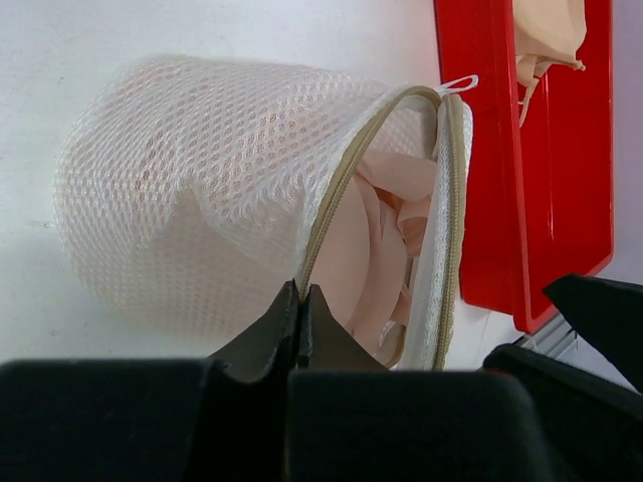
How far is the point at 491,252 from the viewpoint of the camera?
1.271 ft

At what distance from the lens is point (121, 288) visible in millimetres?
202

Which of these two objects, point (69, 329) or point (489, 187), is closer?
point (69, 329)

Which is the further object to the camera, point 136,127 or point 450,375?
point 136,127

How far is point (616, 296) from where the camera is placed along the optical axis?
13.3 centimetres

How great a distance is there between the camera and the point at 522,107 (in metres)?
0.493

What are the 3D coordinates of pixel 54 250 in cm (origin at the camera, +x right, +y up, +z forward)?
(-13.2, -0.3, 19.4)

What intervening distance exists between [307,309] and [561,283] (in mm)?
99

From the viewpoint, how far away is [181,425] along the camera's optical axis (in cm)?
3.2

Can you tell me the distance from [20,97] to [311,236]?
0.535 ft

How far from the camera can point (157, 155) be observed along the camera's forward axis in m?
0.176

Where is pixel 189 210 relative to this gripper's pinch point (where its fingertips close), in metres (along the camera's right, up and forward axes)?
(-0.051, 0.032, 0.023)

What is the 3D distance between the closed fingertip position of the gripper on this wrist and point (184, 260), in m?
0.070

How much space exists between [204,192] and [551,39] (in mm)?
443

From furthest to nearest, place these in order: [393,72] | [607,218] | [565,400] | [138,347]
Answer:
1. [607,218]
2. [393,72]
3. [138,347]
4. [565,400]

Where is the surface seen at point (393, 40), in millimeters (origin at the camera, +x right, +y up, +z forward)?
(65, 179, 345)

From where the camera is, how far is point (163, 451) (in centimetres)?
3.0

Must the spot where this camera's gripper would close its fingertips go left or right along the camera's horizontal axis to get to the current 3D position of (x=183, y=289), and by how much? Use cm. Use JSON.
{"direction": "left", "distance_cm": 6.3}

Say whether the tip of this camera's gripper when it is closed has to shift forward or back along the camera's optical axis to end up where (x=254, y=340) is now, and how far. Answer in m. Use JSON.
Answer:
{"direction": "back", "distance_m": 0.060}

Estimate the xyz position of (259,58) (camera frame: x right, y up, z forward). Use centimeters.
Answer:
(-4.0, 12.3, 26.0)

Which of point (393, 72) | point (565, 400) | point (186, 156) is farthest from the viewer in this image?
point (393, 72)

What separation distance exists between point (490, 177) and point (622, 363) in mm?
256

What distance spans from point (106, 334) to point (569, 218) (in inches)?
23.61

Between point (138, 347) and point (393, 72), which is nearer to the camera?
point (138, 347)

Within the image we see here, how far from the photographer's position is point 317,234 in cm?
12.7

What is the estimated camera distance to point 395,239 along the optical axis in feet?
0.613

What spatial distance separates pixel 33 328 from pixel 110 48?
14.8 centimetres
